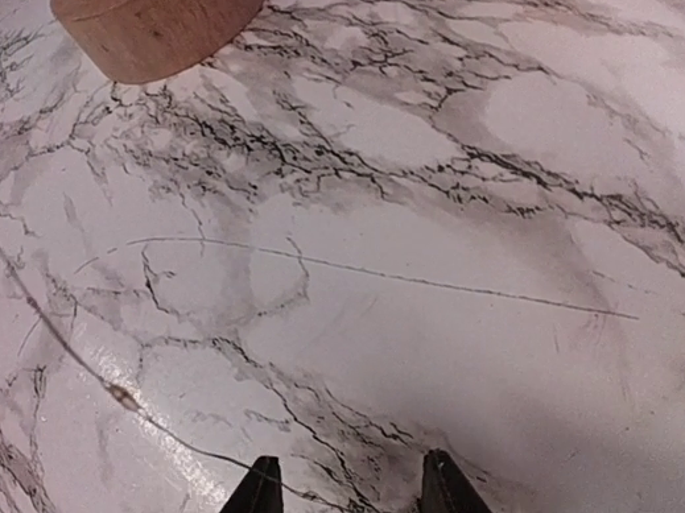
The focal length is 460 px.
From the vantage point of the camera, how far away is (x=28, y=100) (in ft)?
0.73

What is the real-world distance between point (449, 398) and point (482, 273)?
0.133 ft

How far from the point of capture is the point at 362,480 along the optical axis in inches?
4.96

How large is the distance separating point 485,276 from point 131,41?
0.571 feet

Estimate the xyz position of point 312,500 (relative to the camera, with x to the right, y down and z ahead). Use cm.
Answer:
(-0.9, 7.5, 12.6)

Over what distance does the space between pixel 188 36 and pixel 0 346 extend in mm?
167

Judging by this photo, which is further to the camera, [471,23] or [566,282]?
[471,23]

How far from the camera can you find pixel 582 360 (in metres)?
0.12

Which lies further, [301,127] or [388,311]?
[301,127]

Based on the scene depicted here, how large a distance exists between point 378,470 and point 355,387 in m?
0.03

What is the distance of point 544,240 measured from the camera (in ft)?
0.46

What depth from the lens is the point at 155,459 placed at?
0.456 feet

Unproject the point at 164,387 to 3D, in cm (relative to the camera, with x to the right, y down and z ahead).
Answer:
(-6.2, 4.6, 14.7)

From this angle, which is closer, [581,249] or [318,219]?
[581,249]

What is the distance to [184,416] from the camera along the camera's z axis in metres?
0.14

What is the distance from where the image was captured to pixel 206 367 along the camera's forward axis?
0.15m

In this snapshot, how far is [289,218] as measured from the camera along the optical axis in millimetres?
159

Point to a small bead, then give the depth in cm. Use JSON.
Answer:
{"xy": [123, 394], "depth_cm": 14.9}
